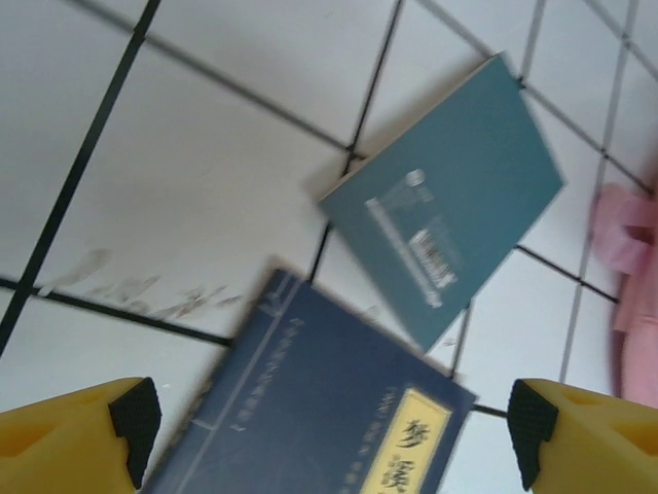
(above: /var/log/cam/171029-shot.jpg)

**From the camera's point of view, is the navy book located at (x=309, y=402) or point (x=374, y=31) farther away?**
Point (x=374, y=31).

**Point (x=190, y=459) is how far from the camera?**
15.3 centimetres.

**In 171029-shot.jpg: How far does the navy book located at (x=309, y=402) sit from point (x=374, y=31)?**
18.0 centimetres.

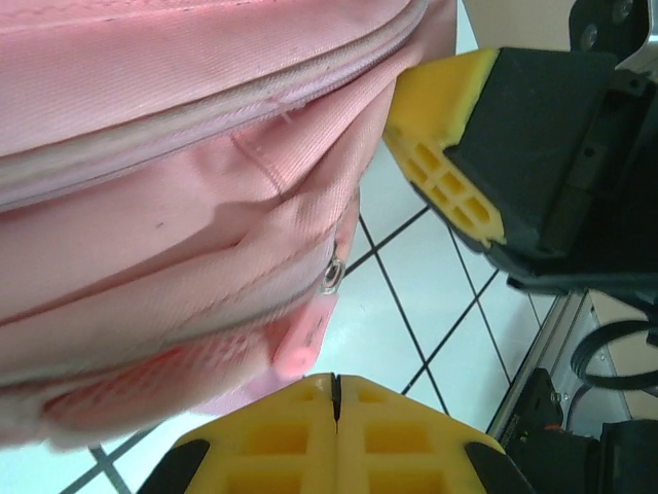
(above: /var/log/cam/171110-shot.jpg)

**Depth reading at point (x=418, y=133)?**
12.4 centimetres.

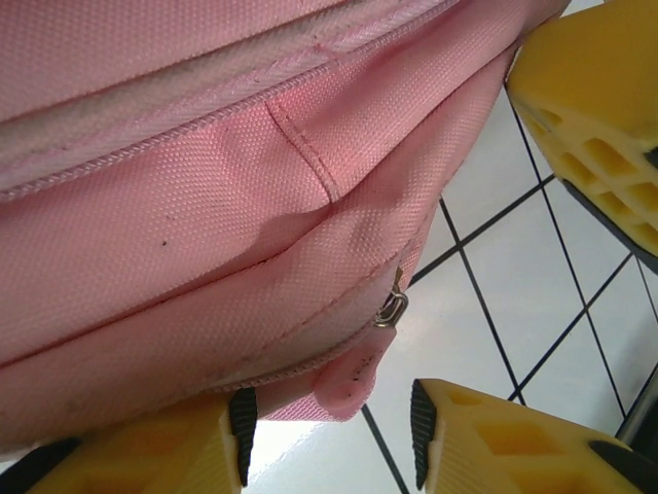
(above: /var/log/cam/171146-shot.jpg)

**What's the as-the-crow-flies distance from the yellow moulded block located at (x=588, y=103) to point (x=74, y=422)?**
10.3 centimetres.

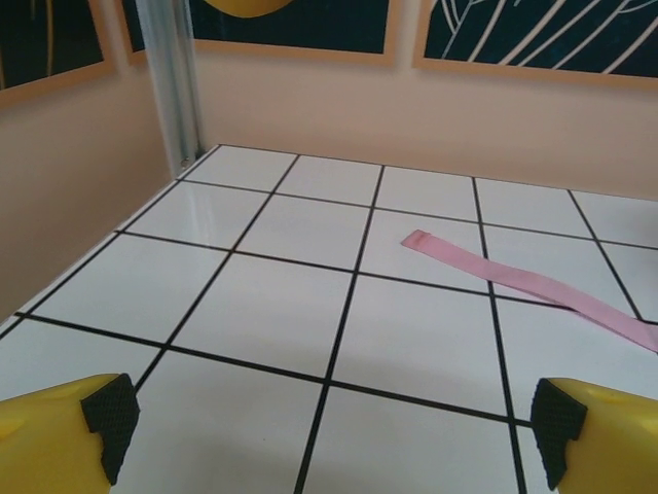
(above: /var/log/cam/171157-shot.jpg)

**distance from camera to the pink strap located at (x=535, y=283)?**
30.1 centimetres.

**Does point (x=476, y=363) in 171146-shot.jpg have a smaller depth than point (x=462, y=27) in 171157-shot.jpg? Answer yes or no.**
Yes.

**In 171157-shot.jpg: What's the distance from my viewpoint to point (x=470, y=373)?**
23.6 centimetres.

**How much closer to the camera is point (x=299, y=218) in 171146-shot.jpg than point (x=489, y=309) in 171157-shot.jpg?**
21.4 centimetres.

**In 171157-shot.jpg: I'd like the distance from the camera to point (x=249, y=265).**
31.0 centimetres.

